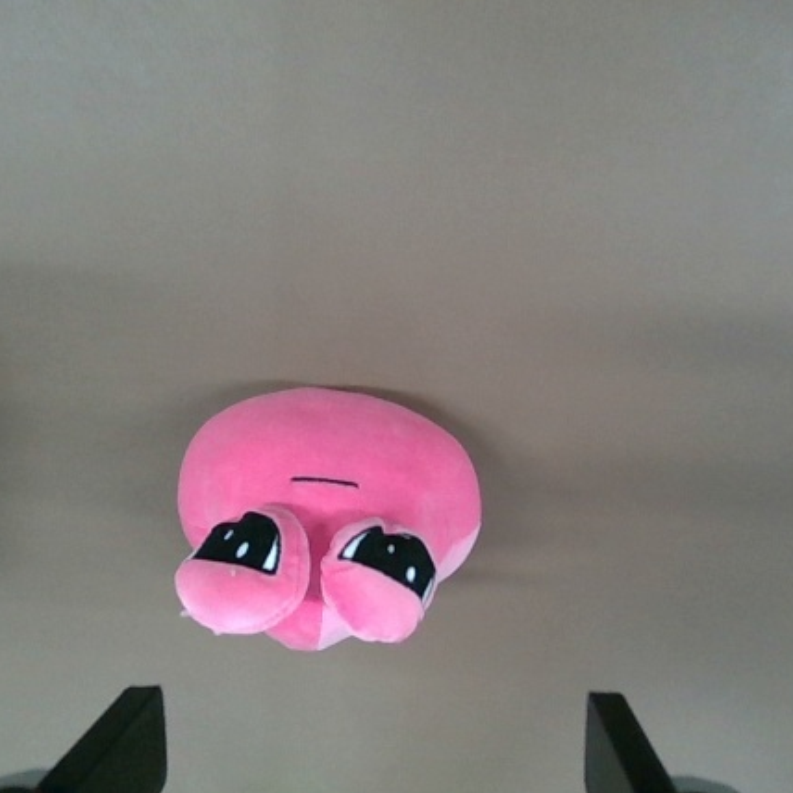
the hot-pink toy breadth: 18 centimeters
